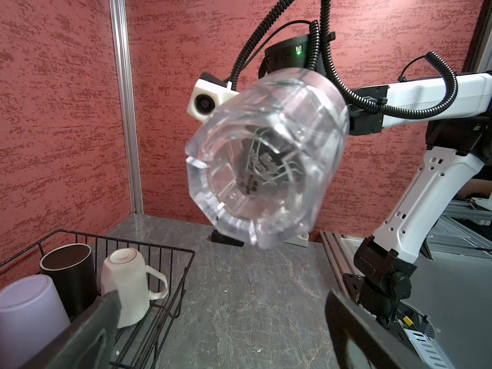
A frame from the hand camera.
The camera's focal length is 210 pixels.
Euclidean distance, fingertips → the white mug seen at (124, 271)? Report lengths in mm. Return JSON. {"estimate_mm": 321}
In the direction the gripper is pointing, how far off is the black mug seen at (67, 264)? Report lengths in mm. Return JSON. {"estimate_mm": 218}
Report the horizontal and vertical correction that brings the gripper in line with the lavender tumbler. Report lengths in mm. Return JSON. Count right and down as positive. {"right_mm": -241, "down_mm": 167}
